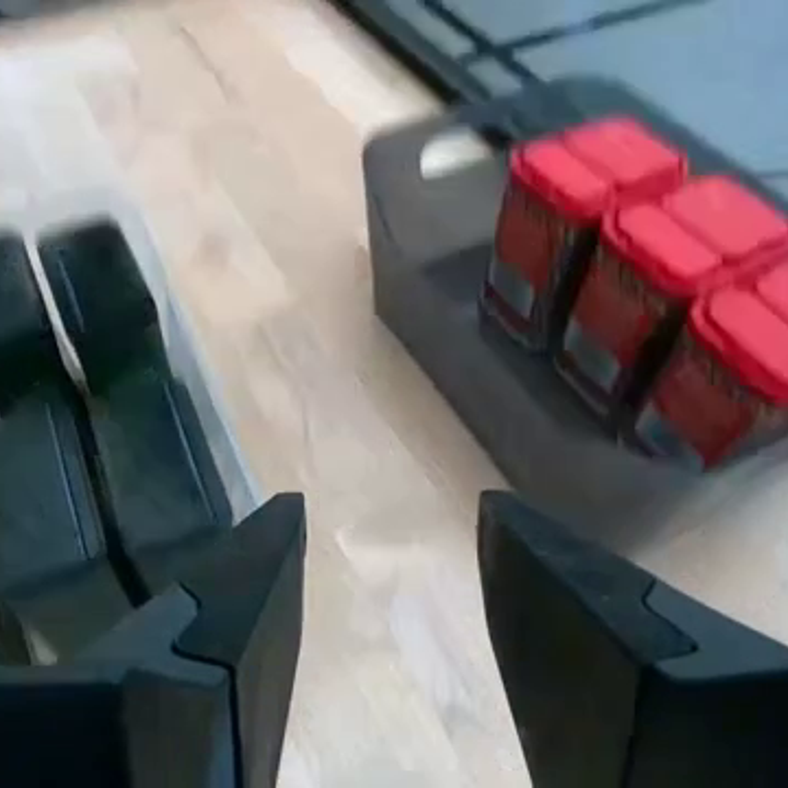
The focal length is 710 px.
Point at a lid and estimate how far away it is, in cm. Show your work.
Location: (736, 222)
Edges: (688, 184), (773, 253)
Size in the image = √((773 - 688)² + (253 - 184)²) = 109 px
True size ≈ 4.2 cm
Depth = focal length · true size / size in the image = 710 · 4.2 / 109 = 27.4 cm
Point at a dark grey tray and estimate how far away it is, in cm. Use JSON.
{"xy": [609, 489], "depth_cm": 22.7}
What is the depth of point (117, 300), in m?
0.24
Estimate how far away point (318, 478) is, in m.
0.30
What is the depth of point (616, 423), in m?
0.31
